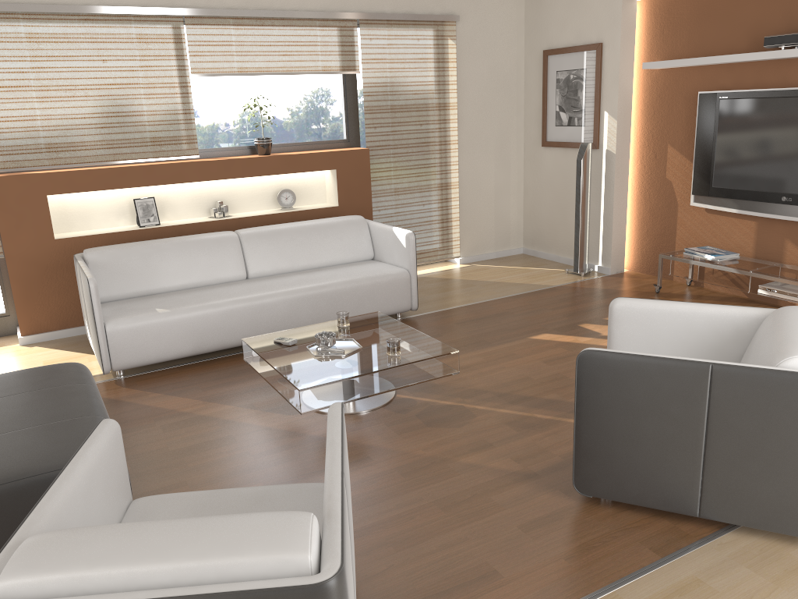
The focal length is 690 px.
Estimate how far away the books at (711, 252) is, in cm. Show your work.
Edge pixels: (684, 248), (739, 258)
True size ~ 42.7 cm
Apparent size = sqrt((739 - 684)**2 + (258 - 248)**2) = 56 px
Distance = focal length * true size / apparent size = 690 * 42.7 / 56 = 526.1 cm
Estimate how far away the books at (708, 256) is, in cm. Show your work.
Edge pixels: (684, 251), (739, 257)
True size ~ 42.7 cm
Apparent size = sqrt((739 - 684)**2 + (257 - 251)**2) = 55 px
Distance = focal length * true size / apparent size = 690 * 42.7 / 55 = 535.7 cm
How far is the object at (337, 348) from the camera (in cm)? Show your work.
Edge pixels: (307, 349), (361, 347)
True size ~ 29.5 cm
Apparent size = sqrt((361 - 307)**2 + (349 - 347)**2) = 54 px
Distance = focal length * true size / apparent size = 690 * 29.5 / 54 = 376.9 cm
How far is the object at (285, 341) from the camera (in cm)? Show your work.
Edge pixels: (273, 340), (297, 343)
True size ~ 13.3 cm
Apparent size = sqrt((297 - 273)**2 + (343 - 340)**2) = 24 px
Distance = focal length * true size / apparent size = 690 * 13.3 / 24 = 382.4 cm
